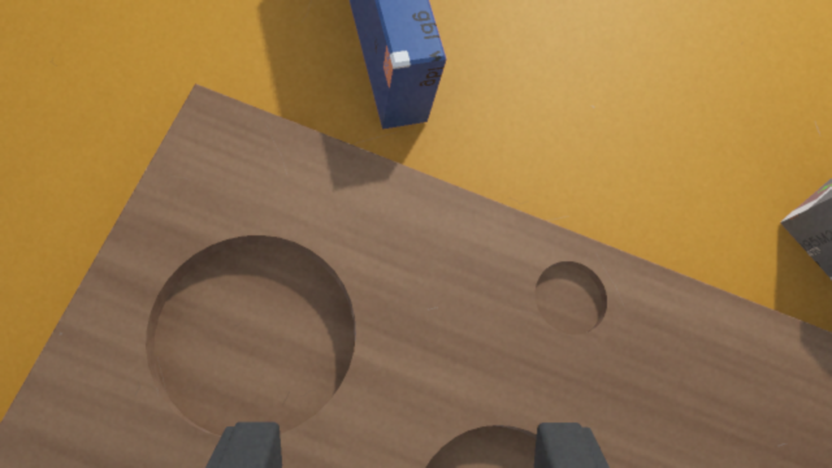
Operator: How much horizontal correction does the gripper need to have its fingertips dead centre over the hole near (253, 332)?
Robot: 4.4 centimeters
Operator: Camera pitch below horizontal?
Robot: 70°
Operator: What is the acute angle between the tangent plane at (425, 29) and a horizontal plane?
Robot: 0°
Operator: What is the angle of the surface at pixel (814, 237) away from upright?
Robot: 0°
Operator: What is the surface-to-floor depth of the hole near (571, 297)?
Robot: 0.4 centimeters
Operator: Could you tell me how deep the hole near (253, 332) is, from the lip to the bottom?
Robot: 0.8 centimeters
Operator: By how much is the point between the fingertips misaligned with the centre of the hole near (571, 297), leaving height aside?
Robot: 6.0 centimeters
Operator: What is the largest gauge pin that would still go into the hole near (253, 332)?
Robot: 5.0 centimeters
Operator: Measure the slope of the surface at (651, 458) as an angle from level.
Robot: 0°
